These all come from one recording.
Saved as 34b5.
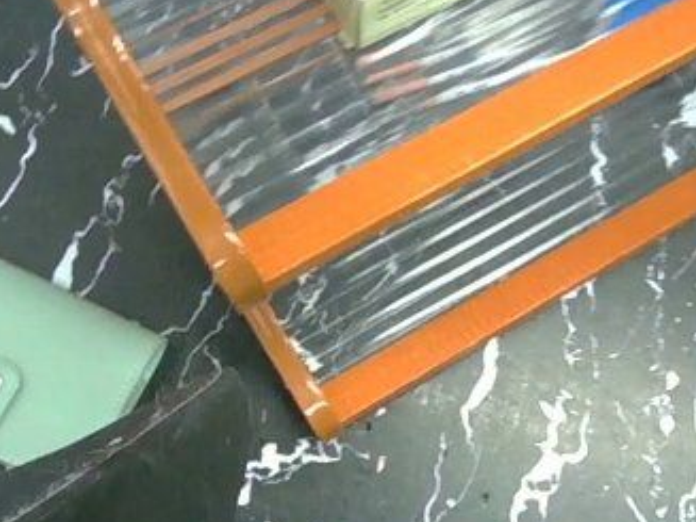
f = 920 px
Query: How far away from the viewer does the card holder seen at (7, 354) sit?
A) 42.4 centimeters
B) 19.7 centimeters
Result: A
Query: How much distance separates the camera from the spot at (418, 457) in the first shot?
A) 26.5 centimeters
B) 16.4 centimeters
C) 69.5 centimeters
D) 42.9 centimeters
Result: D
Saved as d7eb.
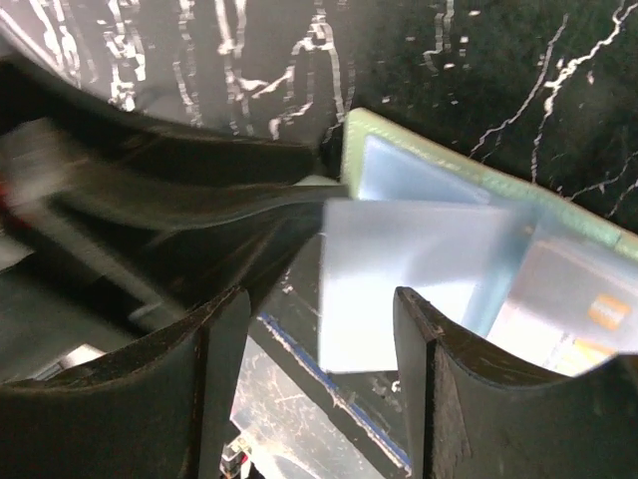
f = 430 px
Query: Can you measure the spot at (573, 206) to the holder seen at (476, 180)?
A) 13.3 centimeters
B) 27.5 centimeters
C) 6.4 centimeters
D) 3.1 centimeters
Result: D
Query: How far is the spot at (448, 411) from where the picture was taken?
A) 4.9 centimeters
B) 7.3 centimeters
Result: B
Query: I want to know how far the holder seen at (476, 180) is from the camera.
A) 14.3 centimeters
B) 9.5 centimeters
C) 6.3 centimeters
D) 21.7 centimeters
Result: A
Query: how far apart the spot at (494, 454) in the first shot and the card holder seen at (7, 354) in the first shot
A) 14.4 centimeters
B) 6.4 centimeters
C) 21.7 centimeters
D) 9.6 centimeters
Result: C
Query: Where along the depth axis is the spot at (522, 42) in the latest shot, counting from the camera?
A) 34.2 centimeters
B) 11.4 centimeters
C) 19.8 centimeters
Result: B
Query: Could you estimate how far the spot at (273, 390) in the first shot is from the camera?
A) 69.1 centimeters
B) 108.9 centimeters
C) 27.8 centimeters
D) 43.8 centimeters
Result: D
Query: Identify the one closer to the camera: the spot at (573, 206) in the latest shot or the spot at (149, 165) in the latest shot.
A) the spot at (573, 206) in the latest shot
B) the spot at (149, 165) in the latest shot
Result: A
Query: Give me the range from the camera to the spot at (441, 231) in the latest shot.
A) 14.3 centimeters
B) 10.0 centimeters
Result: A
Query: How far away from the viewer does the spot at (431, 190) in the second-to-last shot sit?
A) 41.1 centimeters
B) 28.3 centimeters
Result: B
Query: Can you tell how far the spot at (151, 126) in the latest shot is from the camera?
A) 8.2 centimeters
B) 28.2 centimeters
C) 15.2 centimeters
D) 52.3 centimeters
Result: C
